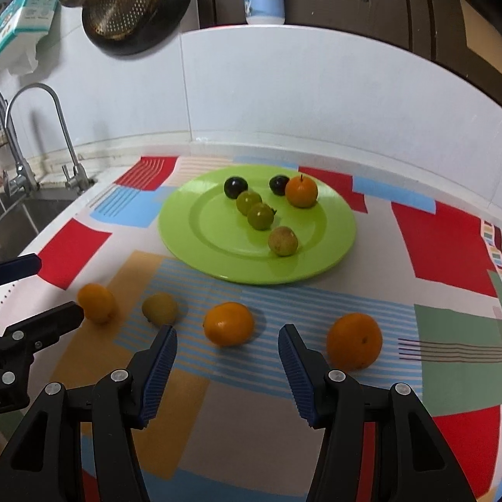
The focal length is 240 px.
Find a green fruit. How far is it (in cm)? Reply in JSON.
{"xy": [246, 199], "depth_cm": 25.3}
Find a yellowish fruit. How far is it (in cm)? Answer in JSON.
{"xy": [160, 309], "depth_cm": 16.8}
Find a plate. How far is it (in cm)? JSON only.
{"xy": [203, 229], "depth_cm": 25.4}
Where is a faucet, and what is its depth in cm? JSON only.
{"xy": [81, 182], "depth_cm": 39.3}
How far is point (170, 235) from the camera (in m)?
0.231
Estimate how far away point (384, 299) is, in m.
0.183
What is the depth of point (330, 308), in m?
0.183
